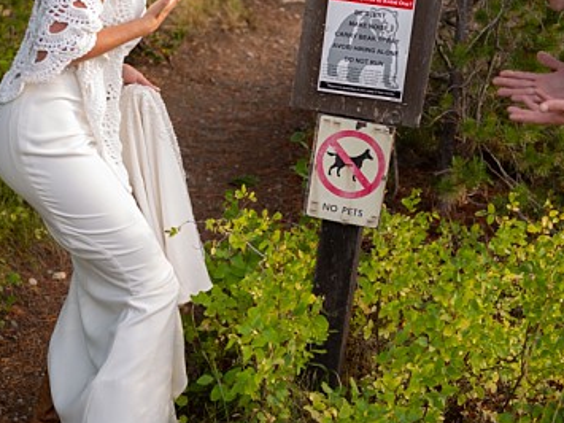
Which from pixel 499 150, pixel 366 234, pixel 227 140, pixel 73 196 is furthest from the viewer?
pixel 227 140

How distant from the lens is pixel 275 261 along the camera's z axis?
12.2 ft

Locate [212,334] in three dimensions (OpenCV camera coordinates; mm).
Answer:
(-243, 431, 4182)

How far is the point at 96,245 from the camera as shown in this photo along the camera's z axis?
344 cm

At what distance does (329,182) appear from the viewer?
3549mm

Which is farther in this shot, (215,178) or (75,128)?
(215,178)

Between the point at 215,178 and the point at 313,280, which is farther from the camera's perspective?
the point at 215,178

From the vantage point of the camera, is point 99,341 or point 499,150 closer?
point 99,341

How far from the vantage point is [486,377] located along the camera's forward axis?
343 centimetres

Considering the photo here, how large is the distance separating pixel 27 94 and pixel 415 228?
131 cm

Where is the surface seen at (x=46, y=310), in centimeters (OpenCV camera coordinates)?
(-95, 40, 490)

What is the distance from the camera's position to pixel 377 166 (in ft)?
11.5

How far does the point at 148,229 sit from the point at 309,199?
486 millimetres

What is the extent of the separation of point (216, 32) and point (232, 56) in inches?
17.7

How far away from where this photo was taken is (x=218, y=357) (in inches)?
161

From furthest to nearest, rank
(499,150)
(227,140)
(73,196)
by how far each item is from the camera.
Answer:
1. (227,140)
2. (499,150)
3. (73,196)

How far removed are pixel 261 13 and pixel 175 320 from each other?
557cm

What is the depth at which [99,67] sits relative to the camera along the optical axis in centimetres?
348

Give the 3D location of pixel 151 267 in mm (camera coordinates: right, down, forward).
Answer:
(-380, 165, 3508)

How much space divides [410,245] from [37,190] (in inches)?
48.4

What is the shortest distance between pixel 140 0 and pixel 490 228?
240cm

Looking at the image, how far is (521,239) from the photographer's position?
3586mm

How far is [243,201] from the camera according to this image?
18.2ft
